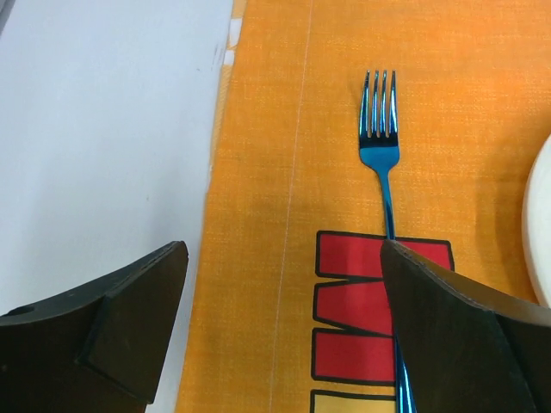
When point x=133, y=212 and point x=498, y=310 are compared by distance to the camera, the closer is point x=498, y=310.
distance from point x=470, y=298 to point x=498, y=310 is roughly 1.0 cm
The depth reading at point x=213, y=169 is 20.3 cm.
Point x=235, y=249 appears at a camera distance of 18.8 cm.
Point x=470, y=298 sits 8.3 cm from the camera.
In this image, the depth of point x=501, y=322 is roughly 6.6 cm.
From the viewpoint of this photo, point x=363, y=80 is 21.8 cm away.
